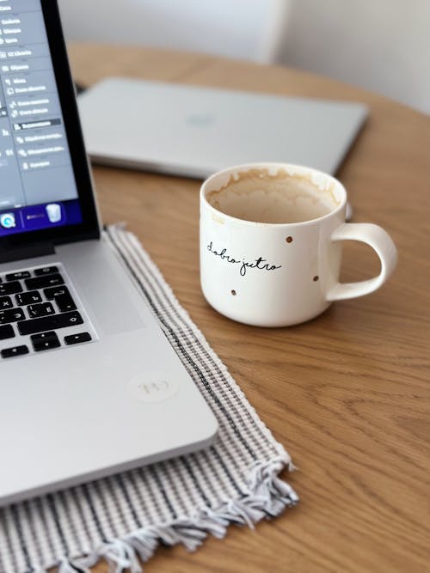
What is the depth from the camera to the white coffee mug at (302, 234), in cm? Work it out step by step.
Edges: (198, 246), (396, 246)
True span across the view ≈ 15.5 cm
Span in the image = 396 − 198 = 198 px
Focal length ≈ 720 px
Depth = focal length × true span ÷ span in the image = 720 × 15.5 ÷ 198 = 56.4 cm
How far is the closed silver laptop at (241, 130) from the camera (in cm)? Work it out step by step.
Edges: (79, 115), (352, 144)
True span across the view ≈ 34.2 cm
Span in the image = √((352 − 79)² + (144 − 115)²) = 275 px
Depth = focal length × true span ÷ span in the image = 720 × 34.2 ÷ 275 = 89.5 cm
